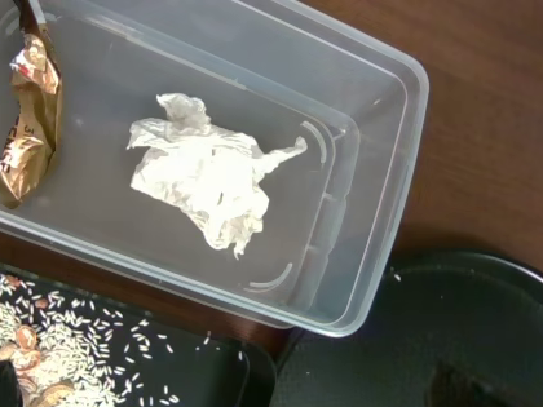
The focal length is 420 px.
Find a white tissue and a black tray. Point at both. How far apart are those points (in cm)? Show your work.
White tissue: at (202, 169), depth: about 29.7 cm
Black tray: at (219, 374), depth: about 32.7 cm
Offset across the image: about 15.5 cm
Depth offset = 32.7 - 29.7 = 3.0 cm
Distance = sqrt(offset across the image^2 + depth offset^2) = sqrt(15.5^2 + 3.0^2) = 15.8 cm
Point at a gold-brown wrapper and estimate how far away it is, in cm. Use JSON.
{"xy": [29, 154], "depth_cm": 28.9}
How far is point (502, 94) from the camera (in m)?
0.41
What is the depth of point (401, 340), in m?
0.36
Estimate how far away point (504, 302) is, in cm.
37.7
